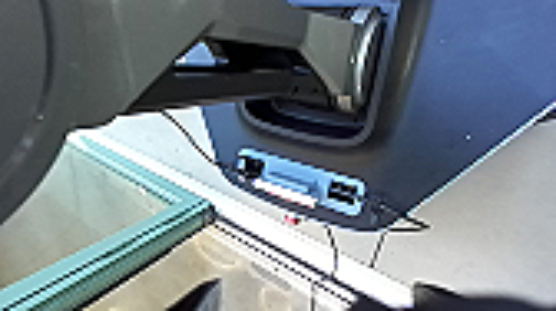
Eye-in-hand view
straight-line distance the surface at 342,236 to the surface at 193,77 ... 76.8 centimetres
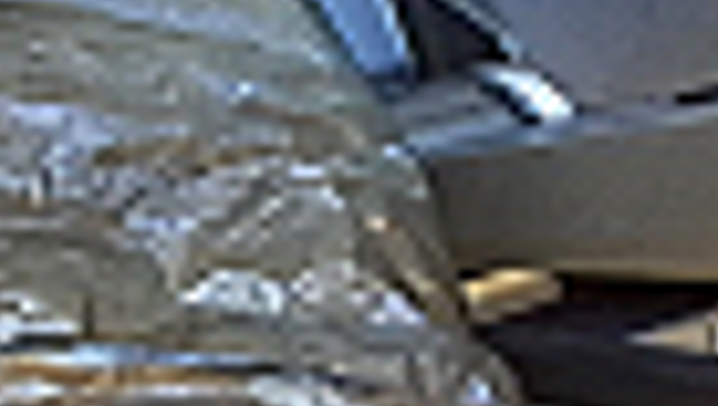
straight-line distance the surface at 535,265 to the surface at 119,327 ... 15.1 centimetres
